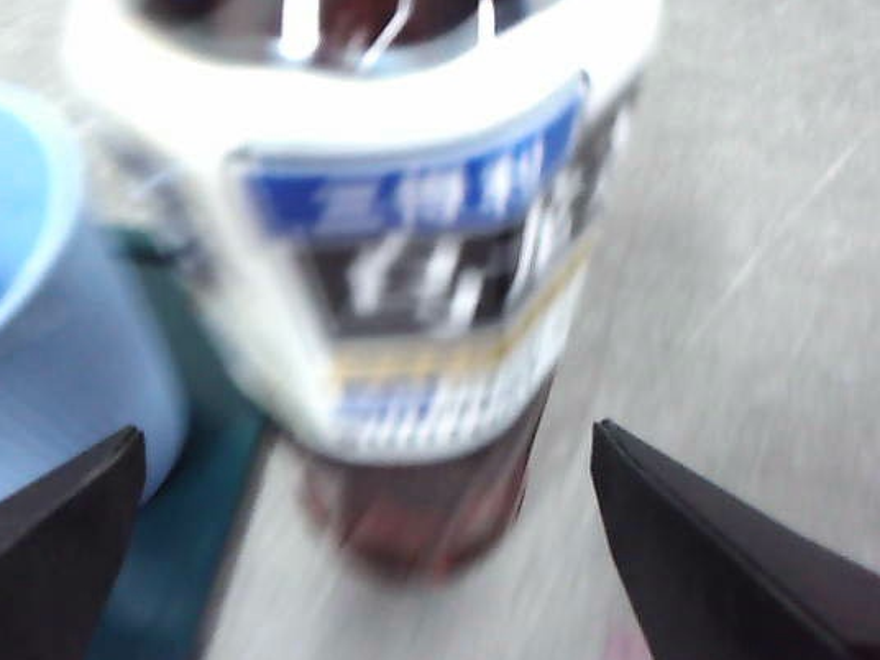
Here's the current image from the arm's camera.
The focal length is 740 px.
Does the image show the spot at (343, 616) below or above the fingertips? Below.
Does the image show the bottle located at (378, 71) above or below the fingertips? Above.
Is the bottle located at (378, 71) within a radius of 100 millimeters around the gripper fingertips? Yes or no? Yes.
